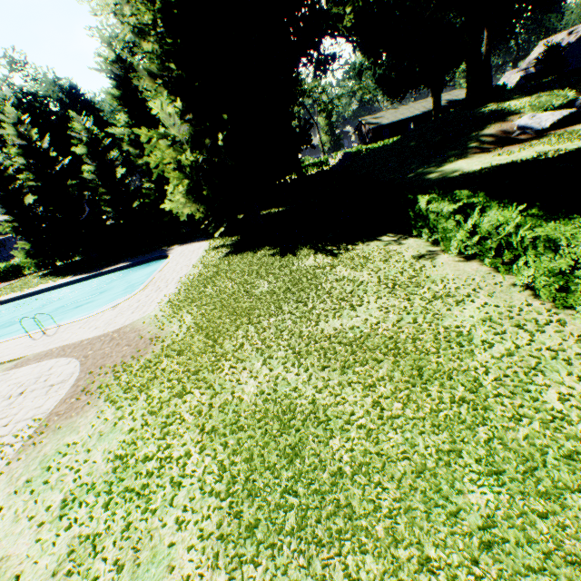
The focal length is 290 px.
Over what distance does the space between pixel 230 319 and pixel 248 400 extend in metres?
3.95

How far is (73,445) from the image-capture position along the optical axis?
6441 mm

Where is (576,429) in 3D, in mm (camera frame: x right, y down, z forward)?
(3963, 1928, 4020)

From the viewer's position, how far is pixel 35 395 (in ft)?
28.8

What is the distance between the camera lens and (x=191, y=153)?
16688 mm

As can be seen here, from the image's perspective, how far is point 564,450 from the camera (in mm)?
3814

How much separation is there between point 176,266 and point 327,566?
1740cm

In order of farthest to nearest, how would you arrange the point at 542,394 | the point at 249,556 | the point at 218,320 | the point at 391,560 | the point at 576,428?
1. the point at 218,320
2. the point at 542,394
3. the point at 576,428
4. the point at 249,556
5. the point at 391,560

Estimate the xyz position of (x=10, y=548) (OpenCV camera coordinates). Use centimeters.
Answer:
(-453, 418, 470)

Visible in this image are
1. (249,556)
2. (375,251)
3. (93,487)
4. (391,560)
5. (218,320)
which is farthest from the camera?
(375,251)

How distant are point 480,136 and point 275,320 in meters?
24.2

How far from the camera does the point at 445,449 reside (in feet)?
13.8

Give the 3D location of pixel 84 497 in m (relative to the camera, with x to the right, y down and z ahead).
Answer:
(-3.66, 3.69, 5.17)

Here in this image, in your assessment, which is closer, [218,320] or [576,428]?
[576,428]

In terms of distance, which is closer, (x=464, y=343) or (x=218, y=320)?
(x=464, y=343)

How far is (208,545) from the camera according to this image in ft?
13.1

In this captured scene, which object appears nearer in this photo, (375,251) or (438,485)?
(438,485)

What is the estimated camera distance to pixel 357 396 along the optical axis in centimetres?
558

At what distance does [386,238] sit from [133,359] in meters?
10.9

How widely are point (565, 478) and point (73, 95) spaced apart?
5741 centimetres

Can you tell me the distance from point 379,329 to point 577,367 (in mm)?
3544

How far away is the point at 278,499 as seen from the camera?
4230 millimetres

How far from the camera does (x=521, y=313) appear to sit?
6398 millimetres
